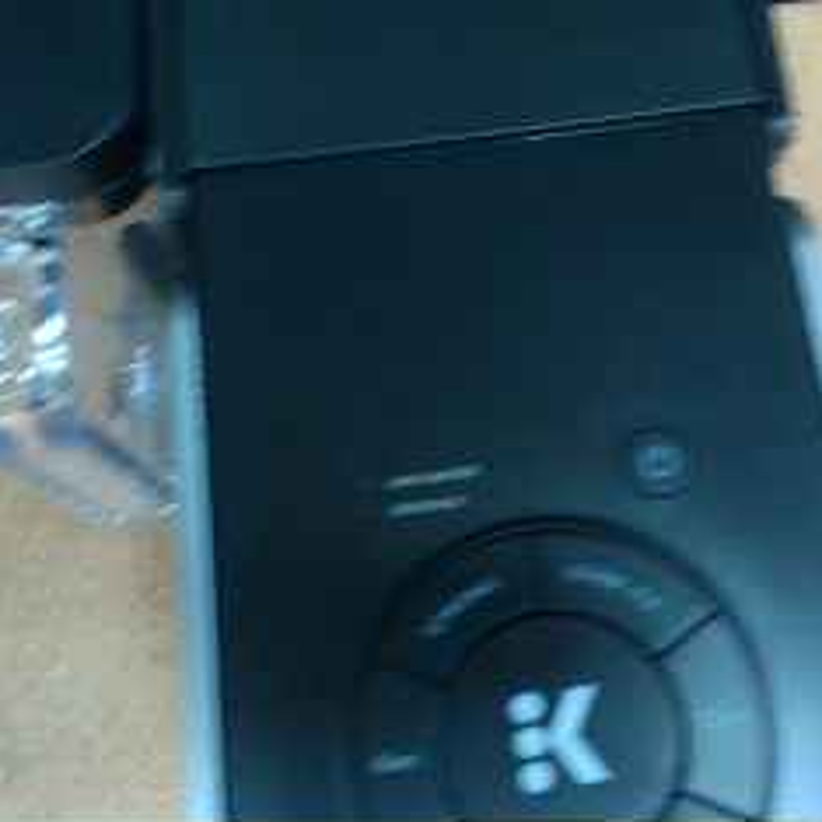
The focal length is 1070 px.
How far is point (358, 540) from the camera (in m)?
0.182
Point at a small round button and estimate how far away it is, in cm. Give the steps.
Pixel: (561, 718)
Endpoints: (449, 718), (673, 718)
Apparent size = 673 - 449 = 224 px
True size ≈ 3.6 cm
Depth = focal length · true size / apparent size = 1070 · 3.6 / 224 = 17.2 cm
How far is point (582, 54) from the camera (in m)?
0.206
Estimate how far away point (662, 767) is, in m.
0.172
